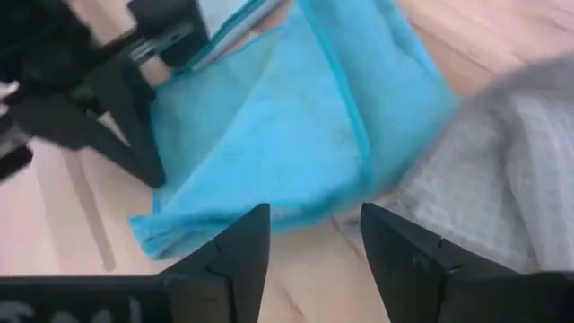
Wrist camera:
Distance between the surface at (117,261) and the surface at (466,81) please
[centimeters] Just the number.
24.8
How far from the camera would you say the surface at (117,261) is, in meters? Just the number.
0.196
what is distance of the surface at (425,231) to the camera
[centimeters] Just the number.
7.9
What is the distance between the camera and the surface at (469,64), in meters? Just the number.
0.170
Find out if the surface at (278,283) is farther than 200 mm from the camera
No.
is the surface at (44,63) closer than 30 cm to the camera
Yes.
